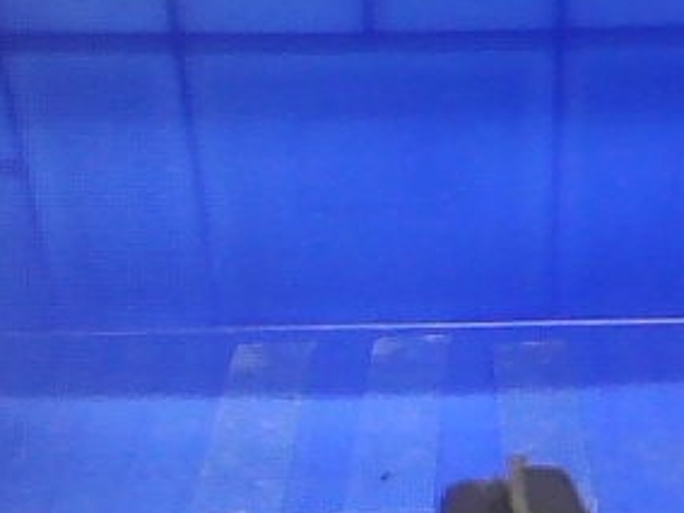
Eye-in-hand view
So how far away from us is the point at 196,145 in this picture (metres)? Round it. Maybe 0.46 metres.
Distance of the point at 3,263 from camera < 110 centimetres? yes
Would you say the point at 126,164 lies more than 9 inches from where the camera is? yes
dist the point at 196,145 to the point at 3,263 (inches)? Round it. Roughly 4 inches in a straight line.
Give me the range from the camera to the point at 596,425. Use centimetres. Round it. 43 centimetres or so.
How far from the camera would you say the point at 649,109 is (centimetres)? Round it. It's about 44 centimetres away.
